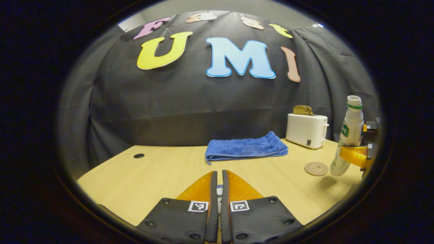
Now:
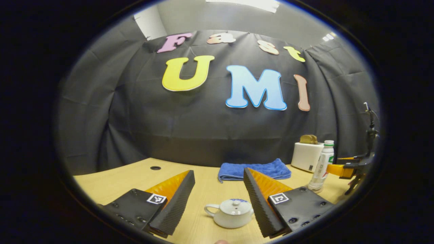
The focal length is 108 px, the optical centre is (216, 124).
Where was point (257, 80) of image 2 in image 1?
[241, 49]
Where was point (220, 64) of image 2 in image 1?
[199, 38]
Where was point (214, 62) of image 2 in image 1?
[192, 37]
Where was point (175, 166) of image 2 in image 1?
[159, 150]
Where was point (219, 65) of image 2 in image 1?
[198, 39]
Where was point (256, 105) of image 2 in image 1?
[241, 73]
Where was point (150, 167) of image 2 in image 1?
[134, 156]
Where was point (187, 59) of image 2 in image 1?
[163, 38]
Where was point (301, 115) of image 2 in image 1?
[292, 86]
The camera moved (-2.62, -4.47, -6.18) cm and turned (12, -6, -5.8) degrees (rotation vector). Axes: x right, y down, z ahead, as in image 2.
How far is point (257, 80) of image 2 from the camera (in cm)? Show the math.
In image 1: (241, 49)
Lens distortion: too large to triangulate
Depth ≈ 60.1 cm
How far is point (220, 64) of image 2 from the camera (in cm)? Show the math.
In image 1: (199, 38)
Lens distortion: too large to triangulate
Depth ≈ 61.5 cm
